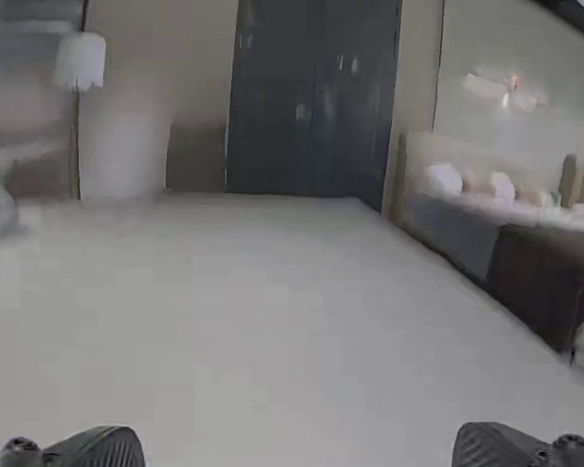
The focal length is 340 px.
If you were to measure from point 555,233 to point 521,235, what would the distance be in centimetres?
21.4

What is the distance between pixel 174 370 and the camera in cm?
37.6

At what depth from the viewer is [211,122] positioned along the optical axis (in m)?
2.785

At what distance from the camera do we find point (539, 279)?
1318mm

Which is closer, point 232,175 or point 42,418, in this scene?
point 42,418

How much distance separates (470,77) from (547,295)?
2.564 m

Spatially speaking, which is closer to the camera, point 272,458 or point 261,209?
point 272,458

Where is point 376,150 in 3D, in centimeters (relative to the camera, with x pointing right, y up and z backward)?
(77.1, 77.7, -305.2)

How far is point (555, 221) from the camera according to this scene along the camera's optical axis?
1.907m

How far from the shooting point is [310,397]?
350 mm

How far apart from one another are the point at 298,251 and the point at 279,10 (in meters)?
2.653

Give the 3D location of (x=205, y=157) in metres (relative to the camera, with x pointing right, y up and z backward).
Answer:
(-0.550, 0.486, -2.106)

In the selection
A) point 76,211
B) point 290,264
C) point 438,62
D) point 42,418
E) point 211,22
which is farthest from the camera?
point 438,62

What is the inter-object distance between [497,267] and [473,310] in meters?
1.329

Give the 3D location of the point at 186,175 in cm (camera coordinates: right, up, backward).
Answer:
(-66.4, 37.2, -208.8)

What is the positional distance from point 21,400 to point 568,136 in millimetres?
4942

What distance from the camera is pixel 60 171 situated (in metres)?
2.372

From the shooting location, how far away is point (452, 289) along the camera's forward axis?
2.188ft

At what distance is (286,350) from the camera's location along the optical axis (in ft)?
1.427

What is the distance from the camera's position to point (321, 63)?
2.768m

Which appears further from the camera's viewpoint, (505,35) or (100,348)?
(505,35)

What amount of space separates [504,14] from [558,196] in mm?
2229

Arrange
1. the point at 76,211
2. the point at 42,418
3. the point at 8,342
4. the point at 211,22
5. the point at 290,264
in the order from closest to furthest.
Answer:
the point at 42,418 < the point at 8,342 < the point at 290,264 < the point at 76,211 < the point at 211,22
